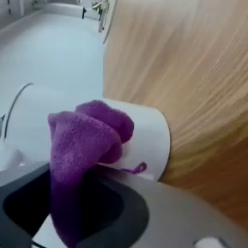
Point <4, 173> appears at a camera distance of 0.060 meters.
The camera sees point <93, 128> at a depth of 0.093 meters.
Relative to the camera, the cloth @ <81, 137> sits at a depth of 0.088 meters.
